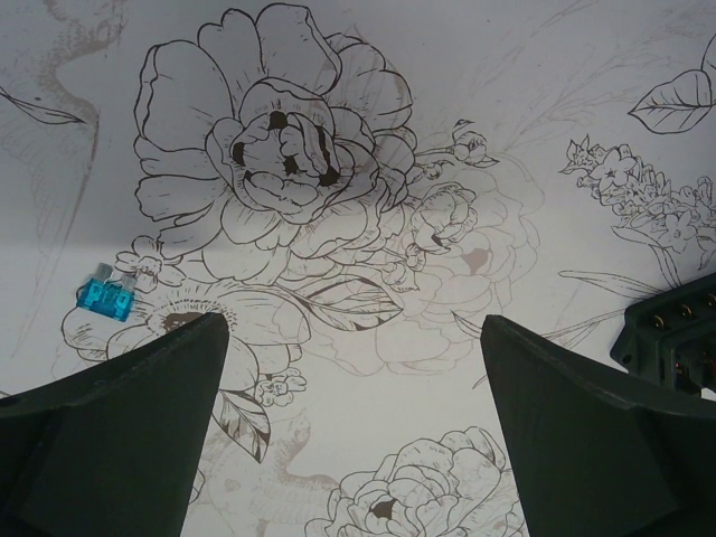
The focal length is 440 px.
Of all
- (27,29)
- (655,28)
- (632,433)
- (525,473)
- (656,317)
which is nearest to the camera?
(632,433)

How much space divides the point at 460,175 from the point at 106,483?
0.523ft

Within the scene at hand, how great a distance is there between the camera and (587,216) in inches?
8.02

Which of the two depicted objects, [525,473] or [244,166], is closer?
[525,473]

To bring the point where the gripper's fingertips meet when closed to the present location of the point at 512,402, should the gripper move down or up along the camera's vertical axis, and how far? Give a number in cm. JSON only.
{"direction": "down", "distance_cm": 1.9}

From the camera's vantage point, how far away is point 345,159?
174 millimetres

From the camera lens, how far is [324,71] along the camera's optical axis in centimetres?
16.1

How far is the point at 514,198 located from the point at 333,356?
109mm

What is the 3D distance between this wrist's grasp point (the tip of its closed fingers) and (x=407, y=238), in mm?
59

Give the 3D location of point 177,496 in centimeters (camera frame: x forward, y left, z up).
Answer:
(11.0, 4.6, -5.7)

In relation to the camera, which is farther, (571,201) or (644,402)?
(571,201)

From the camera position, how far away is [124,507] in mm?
86

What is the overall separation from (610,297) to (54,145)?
25.4 centimetres

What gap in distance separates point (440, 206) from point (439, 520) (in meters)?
0.193

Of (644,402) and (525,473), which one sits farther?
(525,473)

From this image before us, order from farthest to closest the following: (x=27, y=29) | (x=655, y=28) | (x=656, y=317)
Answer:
(x=656, y=317), (x=655, y=28), (x=27, y=29)

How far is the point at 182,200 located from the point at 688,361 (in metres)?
0.243

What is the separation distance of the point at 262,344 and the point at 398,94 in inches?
4.75

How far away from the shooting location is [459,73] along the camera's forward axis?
170 millimetres

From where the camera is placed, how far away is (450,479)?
0.250 meters

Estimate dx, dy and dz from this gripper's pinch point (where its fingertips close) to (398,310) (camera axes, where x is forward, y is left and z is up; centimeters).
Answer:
(5.4, -2.5, -0.1)

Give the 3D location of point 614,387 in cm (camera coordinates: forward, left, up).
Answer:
(8.2, -4.9, -2.2)

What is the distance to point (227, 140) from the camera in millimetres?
164

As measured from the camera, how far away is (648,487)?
0.066 metres

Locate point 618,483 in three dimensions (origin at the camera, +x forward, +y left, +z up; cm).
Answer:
(7.3, -4.4, -3.6)

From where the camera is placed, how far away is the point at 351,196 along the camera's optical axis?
0.591ft

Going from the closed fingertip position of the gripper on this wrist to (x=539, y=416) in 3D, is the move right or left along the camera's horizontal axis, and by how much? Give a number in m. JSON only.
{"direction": "right", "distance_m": 0.049}
